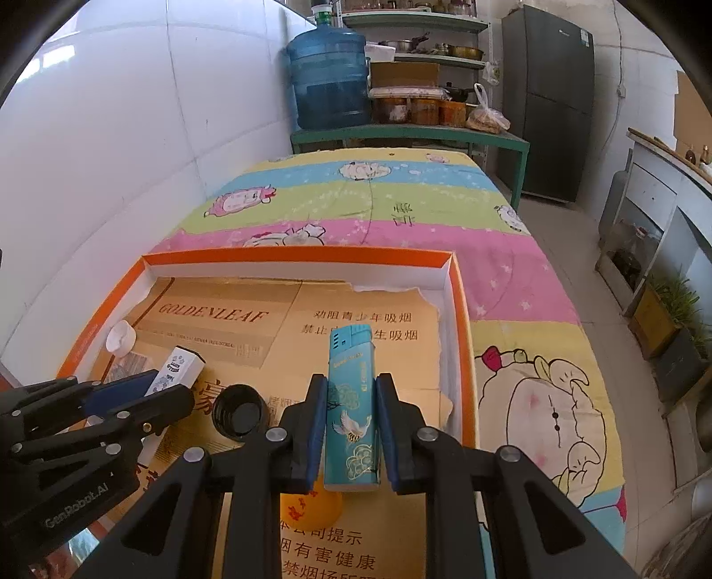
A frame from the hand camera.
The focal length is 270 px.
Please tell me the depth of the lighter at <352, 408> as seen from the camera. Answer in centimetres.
11.1 cm
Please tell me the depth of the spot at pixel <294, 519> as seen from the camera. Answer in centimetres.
9.0 cm
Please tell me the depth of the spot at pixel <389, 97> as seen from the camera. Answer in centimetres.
70.6 cm
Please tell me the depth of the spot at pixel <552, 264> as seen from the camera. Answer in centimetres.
102.3 cm
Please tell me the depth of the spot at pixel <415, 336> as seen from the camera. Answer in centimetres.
16.4 cm
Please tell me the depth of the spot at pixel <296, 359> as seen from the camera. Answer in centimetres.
16.1 cm
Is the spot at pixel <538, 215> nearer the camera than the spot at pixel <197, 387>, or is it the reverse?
The spot at pixel <197, 387>
